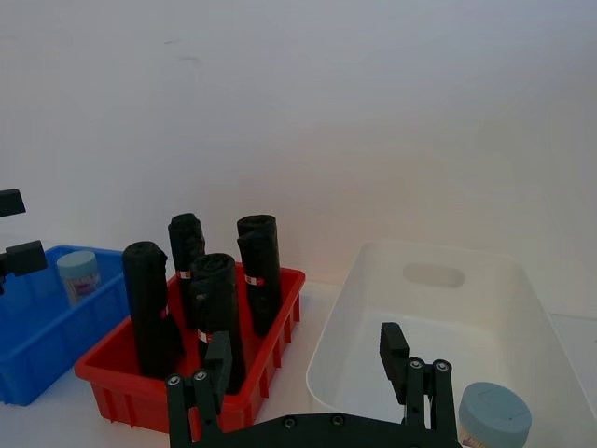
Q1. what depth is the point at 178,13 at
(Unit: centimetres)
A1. About 51.8 cm

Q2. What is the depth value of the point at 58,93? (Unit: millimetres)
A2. About 619 mm

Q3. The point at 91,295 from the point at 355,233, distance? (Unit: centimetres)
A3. About 37.4 cm

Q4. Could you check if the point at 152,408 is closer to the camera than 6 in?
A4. Nope

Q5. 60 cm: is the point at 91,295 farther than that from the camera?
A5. Nope

